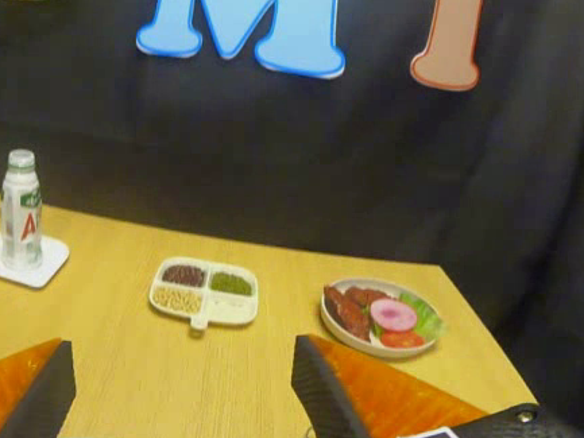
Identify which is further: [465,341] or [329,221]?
[329,221]

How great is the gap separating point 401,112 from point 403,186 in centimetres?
14.8

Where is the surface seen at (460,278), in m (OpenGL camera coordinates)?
(0.341, -0.140, -0.838)

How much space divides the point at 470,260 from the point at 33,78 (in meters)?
0.903

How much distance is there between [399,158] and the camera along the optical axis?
741mm

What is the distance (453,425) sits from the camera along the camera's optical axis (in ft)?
0.296

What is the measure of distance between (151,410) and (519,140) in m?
0.733

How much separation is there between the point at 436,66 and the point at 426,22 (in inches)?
3.36

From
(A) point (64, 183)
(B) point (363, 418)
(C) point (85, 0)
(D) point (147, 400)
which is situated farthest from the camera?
(A) point (64, 183)

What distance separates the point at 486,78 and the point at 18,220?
0.784 metres

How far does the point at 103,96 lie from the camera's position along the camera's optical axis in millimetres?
666

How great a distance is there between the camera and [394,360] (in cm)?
57.3

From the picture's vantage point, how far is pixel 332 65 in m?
0.663

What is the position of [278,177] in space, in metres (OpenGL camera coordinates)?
(-0.022, 0.080, -0.746)

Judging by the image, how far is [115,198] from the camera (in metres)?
0.753

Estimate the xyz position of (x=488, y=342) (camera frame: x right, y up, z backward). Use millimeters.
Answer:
(326, -231, -641)

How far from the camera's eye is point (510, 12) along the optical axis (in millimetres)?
628

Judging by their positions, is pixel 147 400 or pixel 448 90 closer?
pixel 147 400

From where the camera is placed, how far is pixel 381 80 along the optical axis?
681 millimetres

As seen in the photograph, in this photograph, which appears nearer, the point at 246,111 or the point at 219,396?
the point at 219,396

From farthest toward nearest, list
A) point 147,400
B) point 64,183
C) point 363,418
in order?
point 64,183 > point 147,400 > point 363,418

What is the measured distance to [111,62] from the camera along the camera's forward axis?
2.103ft

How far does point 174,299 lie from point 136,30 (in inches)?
19.26
